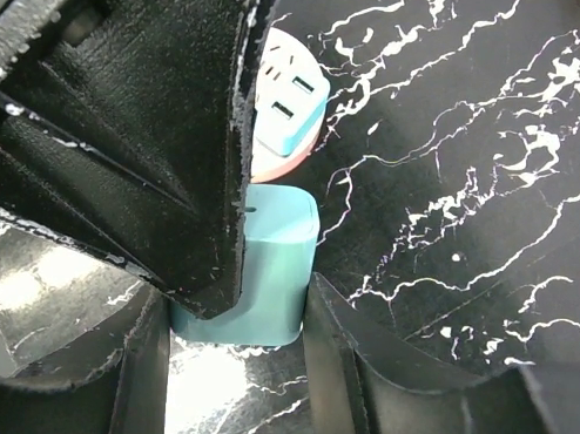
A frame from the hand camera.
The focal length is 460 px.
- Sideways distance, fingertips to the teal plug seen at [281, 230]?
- right: 1.1 cm
